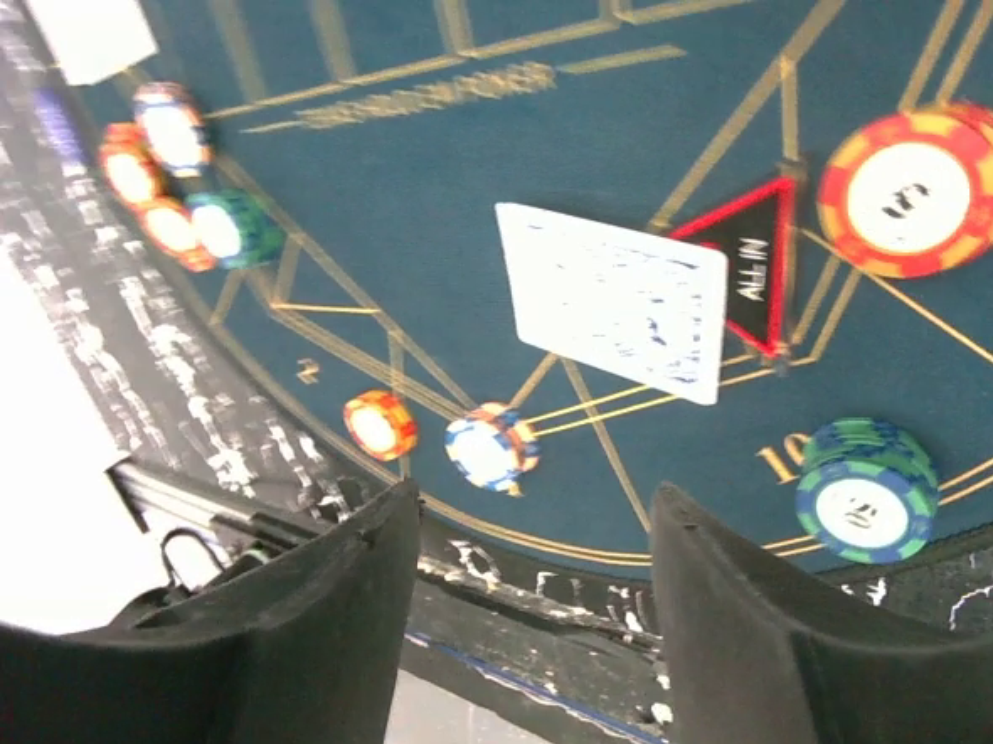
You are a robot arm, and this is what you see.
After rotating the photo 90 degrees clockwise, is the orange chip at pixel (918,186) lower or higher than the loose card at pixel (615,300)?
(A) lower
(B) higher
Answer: A
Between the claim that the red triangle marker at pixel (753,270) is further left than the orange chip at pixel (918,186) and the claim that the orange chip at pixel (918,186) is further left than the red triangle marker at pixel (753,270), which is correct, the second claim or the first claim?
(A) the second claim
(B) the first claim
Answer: B
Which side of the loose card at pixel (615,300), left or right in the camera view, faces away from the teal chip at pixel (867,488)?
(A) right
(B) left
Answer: B
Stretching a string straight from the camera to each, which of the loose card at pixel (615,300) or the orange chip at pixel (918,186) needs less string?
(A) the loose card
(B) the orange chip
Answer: B
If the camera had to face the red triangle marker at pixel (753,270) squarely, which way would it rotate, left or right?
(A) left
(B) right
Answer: B
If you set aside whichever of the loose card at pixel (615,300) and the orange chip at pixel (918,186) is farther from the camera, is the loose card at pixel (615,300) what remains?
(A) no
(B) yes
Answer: A
